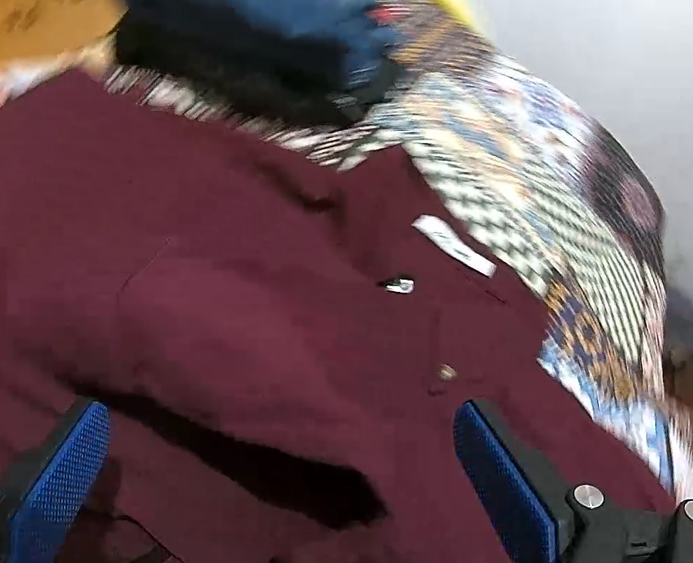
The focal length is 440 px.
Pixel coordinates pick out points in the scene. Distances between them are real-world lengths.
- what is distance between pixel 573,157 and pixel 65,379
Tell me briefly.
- The distance from pixel 573,157 to pixel 65,379 is 67.8 centimetres.
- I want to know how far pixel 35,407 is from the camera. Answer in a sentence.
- Relative to the camera, pixel 35,407 sits at a depth of 13.1 centimetres.
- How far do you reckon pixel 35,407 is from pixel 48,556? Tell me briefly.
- The estimated distance from pixel 48,556 to pixel 35,407 is 9.4 centimetres.
